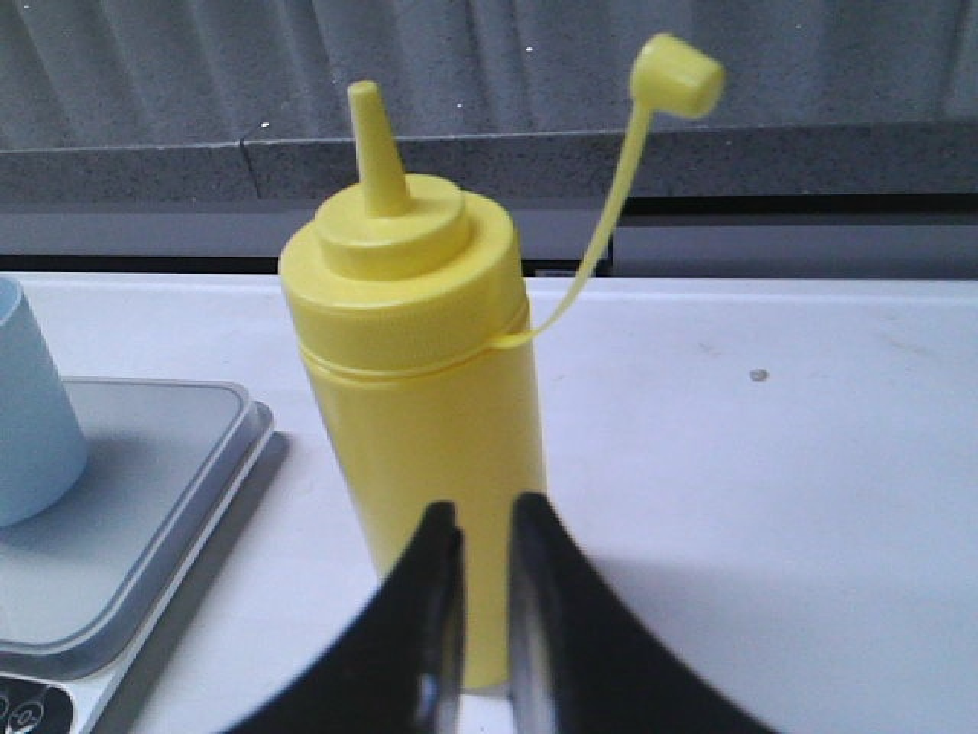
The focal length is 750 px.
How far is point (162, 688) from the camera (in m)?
0.283
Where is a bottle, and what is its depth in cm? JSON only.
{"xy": [402, 279], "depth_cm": 17.6}
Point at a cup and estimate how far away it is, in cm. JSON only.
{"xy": [42, 442], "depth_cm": 29.9}
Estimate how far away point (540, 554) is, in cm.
10.2
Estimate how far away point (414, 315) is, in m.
0.173
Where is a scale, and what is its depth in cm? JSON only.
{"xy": [93, 569], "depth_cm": 28.9}
